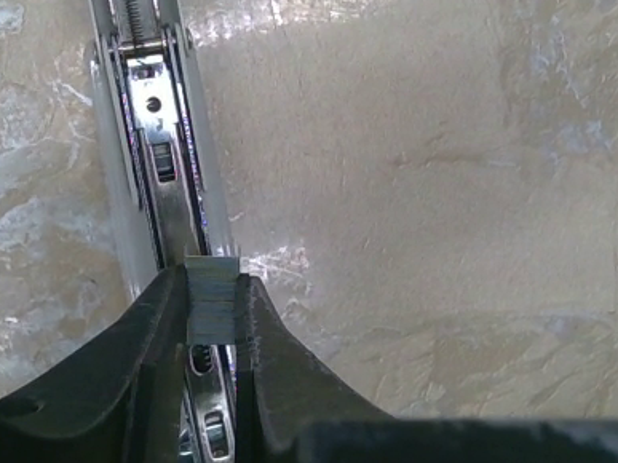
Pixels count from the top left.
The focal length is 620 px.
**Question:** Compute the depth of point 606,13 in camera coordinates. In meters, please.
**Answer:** 0.221

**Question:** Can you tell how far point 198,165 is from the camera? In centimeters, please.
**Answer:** 16.5

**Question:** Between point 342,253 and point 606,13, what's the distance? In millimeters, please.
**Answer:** 124

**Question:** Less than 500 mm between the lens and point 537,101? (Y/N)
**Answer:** Y

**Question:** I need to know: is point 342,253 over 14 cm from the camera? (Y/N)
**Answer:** Y

